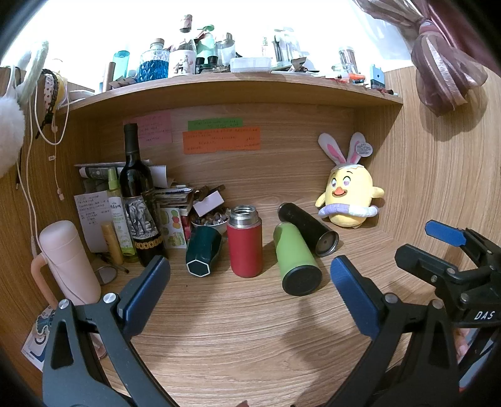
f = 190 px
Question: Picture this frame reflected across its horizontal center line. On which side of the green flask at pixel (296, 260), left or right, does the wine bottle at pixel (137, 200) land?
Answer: Left

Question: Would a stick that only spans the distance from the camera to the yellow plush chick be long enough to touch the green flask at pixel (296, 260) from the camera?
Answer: Yes

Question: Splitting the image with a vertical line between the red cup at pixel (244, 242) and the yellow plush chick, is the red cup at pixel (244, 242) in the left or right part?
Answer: Left

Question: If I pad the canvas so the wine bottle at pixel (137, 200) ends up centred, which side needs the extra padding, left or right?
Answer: Left

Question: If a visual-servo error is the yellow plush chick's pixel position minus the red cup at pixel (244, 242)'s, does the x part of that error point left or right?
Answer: Right

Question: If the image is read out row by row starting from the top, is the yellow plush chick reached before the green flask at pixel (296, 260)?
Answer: Yes

